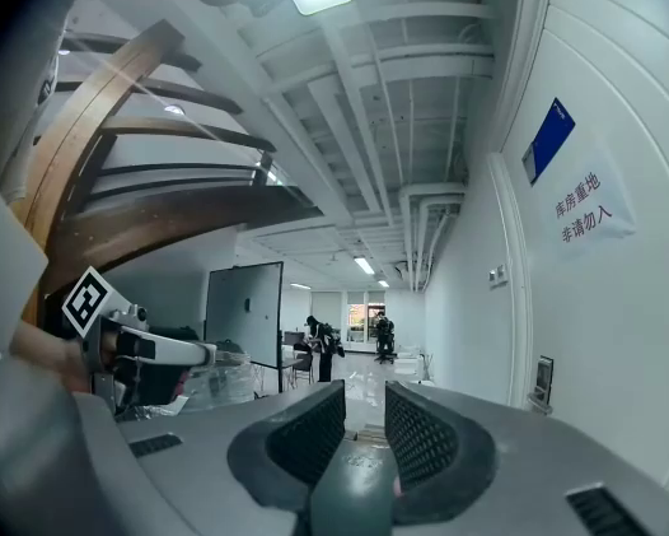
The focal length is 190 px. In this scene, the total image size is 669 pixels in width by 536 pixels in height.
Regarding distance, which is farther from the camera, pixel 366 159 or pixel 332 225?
pixel 332 225

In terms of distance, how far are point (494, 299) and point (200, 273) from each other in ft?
8.963

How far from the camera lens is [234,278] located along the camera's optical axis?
1.911 metres

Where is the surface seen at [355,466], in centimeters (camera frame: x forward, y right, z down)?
(117.4, 12.3, 171.9)

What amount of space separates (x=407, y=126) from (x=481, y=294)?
1.260 metres

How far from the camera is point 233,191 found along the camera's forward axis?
1.067 meters

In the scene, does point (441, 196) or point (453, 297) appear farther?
point (453, 297)

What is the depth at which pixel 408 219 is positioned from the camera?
1.814 meters

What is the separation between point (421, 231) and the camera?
2.004 m

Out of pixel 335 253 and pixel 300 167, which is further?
pixel 335 253

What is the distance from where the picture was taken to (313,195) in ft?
5.903

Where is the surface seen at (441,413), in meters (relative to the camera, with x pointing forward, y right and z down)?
(0.056, 0.041, 0.057)

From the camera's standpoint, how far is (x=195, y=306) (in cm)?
198.0

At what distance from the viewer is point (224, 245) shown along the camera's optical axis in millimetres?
2436

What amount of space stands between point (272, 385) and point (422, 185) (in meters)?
3.830

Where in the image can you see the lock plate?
(544, 378)

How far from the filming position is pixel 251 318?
169.2 cm

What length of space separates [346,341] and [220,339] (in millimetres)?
3243
